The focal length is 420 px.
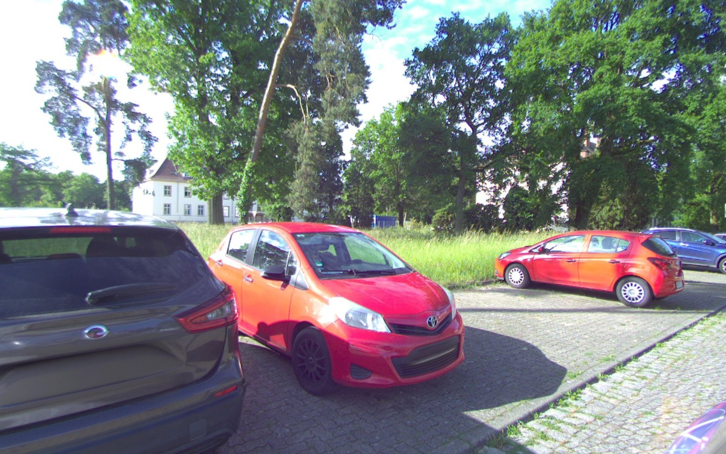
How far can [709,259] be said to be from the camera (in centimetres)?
1591

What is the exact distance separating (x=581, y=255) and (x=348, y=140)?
156 feet

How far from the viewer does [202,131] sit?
1163 inches

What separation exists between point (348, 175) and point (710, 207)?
49041 millimetres

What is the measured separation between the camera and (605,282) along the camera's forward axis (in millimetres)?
9077

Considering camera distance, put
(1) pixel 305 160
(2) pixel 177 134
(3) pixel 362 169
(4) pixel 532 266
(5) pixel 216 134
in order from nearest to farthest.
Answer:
(4) pixel 532 266
(1) pixel 305 160
(5) pixel 216 134
(2) pixel 177 134
(3) pixel 362 169

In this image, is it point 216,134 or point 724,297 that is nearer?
point 724,297

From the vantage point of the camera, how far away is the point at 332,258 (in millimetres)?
5863

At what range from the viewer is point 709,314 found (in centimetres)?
786

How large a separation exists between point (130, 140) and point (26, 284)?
1728 inches

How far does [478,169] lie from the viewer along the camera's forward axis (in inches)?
1363

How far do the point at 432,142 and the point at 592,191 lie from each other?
13385 millimetres

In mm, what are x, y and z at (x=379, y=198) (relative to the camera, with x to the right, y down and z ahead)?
(2183, -3658, 58035)

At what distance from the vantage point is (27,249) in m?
2.16

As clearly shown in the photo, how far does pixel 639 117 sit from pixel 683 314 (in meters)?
29.2

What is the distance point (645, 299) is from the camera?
861 centimetres

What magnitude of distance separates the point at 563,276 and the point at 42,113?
146 feet

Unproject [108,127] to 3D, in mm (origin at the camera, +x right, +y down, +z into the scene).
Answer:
(-24930, -9409, 41029)

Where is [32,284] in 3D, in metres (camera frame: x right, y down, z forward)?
(-2.95, 0.49, 3.73)

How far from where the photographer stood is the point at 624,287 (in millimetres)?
8808

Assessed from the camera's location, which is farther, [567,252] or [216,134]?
[216,134]

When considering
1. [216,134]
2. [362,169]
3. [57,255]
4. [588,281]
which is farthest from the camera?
[362,169]

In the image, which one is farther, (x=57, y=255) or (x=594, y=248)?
(x=594, y=248)
